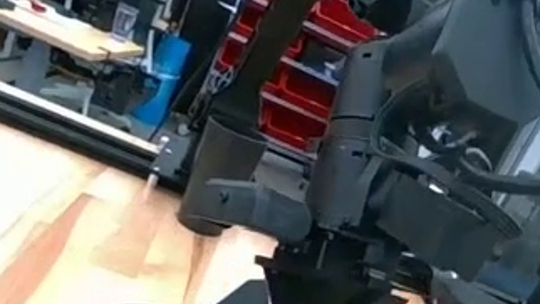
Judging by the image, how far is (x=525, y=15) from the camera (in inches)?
9.86

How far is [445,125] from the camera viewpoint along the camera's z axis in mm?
276

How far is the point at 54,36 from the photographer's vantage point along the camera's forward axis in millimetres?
1920

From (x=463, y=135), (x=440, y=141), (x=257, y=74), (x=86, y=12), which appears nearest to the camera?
(x=463, y=135)

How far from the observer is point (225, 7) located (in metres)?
4.507

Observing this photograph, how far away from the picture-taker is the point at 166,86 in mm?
4210

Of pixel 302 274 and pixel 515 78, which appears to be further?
pixel 302 274

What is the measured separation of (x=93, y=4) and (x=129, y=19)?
0.164m

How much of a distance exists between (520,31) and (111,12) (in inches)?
98.50

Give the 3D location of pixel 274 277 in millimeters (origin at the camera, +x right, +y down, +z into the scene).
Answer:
(2, 73, 309)

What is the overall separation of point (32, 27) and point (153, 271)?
1.616 metres

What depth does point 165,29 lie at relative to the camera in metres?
4.190

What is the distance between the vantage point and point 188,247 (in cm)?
60.2

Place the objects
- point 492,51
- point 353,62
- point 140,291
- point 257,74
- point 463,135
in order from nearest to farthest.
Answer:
point 492,51 < point 463,135 < point 353,62 < point 140,291 < point 257,74

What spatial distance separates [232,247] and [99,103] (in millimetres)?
1839

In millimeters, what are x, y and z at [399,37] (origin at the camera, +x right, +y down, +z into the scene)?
(71, -61, 298)

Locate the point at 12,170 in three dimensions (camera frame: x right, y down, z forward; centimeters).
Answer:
(-27.8, 2.2, 60.8)

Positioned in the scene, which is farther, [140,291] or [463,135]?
[140,291]

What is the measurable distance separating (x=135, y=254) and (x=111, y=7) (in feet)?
7.252

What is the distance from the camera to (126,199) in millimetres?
660

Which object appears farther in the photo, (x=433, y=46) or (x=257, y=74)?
(x=257, y=74)

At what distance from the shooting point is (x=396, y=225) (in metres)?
0.274

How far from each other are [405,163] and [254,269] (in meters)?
0.369
